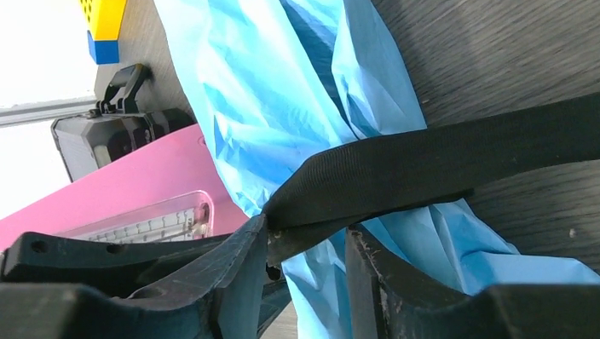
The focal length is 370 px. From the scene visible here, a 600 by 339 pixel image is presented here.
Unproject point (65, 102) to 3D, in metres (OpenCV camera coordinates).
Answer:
(-0.490, -0.139, 0.786)

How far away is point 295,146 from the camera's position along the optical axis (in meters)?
0.162

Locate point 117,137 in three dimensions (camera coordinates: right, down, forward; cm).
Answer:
(-18.0, -3.1, 36.9)

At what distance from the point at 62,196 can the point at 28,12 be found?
41.4cm

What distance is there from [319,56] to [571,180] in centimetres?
12.0

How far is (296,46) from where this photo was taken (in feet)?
0.508

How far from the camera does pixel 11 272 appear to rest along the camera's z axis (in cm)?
16.5

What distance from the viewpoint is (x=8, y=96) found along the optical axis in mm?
708

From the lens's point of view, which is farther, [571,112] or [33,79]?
[33,79]

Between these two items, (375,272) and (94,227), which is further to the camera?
(94,227)

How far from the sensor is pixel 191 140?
322 mm

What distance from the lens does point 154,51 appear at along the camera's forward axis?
45.9 cm

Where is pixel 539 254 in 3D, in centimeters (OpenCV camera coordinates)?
(11.3, 4.0, 16.8)

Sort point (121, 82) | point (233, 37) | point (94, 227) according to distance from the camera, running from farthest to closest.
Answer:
1. point (121, 82)
2. point (94, 227)
3. point (233, 37)

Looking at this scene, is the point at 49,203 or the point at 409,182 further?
the point at 49,203

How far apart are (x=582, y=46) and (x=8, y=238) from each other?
32.4cm

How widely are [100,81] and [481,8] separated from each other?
0.708m

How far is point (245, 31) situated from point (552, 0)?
0.413ft

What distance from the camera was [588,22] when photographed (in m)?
0.134

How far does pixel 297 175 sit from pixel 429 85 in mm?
94

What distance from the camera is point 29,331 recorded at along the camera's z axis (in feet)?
0.105

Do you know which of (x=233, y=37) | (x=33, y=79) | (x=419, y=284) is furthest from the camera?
(x=33, y=79)

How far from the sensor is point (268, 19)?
16.2 centimetres
